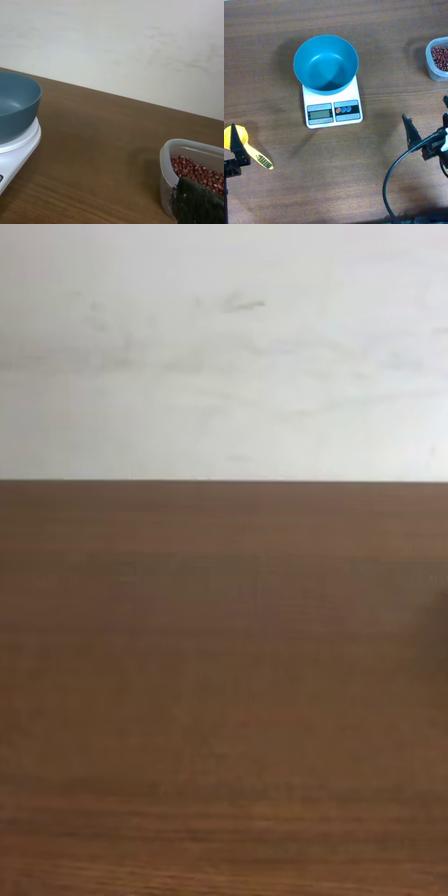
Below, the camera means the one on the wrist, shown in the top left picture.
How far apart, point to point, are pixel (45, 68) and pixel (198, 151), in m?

0.496

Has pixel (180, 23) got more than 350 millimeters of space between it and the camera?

Yep.

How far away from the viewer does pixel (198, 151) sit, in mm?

336

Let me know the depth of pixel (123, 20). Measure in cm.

54.1

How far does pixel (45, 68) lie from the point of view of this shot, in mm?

630

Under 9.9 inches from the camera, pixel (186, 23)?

Nope.

